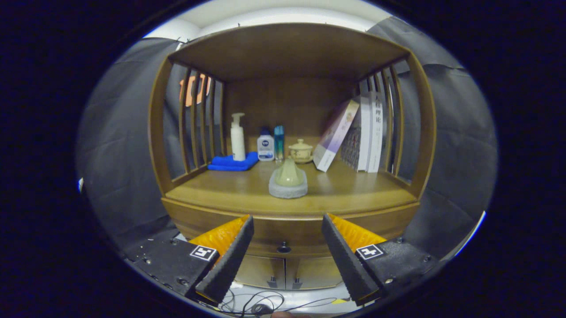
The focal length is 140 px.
What distance separates the surface at x=372, y=112 from the surface at x=370, y=87?
(A) 13 cm
(B) 20 cm
Answer: A
How distant is the surface at x=344, y=227 from the surface at x=255, y=138?
(A) 49 cm
(B) 86 cm
Answer: A
Say the depth of the surface at x=189, y=236.
(A) 14 cm
(B) 22 cm
Answer: B
Find which of the surface at x=363, y=206 and the surface at x=344, y=227 lies farther from the camera.
(A) the surface at x=363, y=206
(B) the surface at x=344, y=227
Answer: A
Does the gap between the lens and the surface at x=370, y=87 exceed 64 cm?
(A) Yes
(B) No
Answer: B
Work out how far the surface at x=185, y=79 is from the camera's viewpoint.
(A) 45 cm
(B) 24 cm
Answer: B
Depth estimate for the surface at x=255, y=138, please.
(A) 28 cm
(B) 54 cm
Answer: B
How far off is the surface at x=372, y=112 from whoever took this picture?
(A) 16 cm
(B) 32 cm
(C) 63 cm
Answer: B
